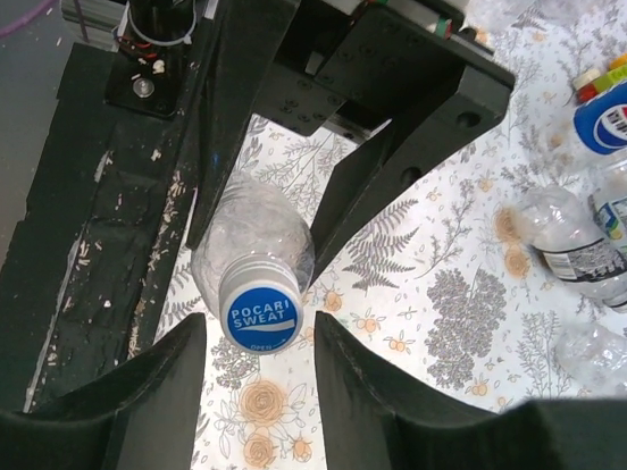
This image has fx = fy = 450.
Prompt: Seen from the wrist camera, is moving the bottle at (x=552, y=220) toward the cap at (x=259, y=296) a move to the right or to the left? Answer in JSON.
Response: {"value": "left"}

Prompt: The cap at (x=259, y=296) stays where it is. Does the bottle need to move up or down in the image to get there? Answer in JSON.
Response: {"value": "down"}

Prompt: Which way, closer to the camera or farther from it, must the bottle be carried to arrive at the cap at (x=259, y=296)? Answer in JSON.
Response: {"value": "closer"}

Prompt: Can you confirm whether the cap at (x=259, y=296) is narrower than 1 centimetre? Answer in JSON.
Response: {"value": false}

